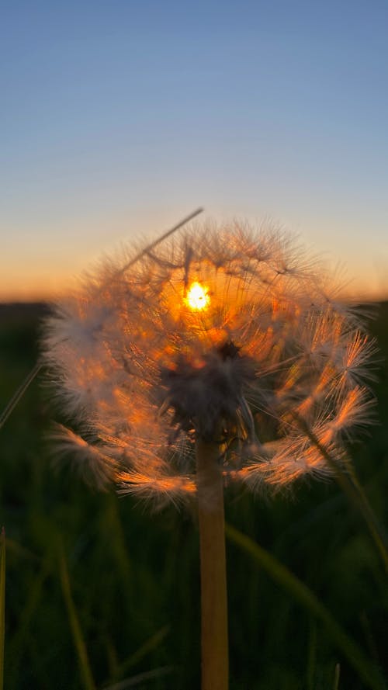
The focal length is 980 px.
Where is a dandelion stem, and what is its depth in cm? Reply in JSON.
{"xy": [213, 567], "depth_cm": 12.4}
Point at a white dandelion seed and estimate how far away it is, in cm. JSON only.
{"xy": [209, 362], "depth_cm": 12.8}
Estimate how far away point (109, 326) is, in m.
0.136
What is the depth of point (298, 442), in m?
0.144
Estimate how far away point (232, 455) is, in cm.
13.5
